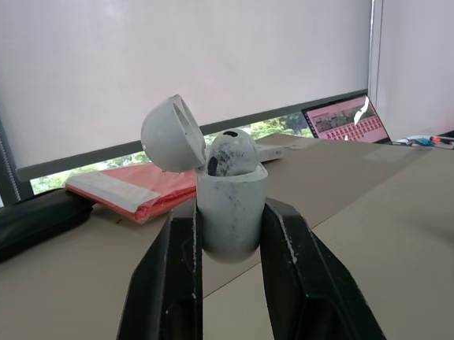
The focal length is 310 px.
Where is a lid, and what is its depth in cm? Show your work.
Pixel: (173, 143)
Edges: (154, 107), (189, 170)
Size in pixels = √((189 − 154)² + (170 − 107)²) = 72 px
True size ≈ 1.9 cm
Depth = focal length × true size / size in pixels = 310 × 1.9 / 72 = 8.2 cm
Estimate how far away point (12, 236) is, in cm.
36.0
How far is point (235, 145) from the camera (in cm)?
8.2
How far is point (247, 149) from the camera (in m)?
0.08
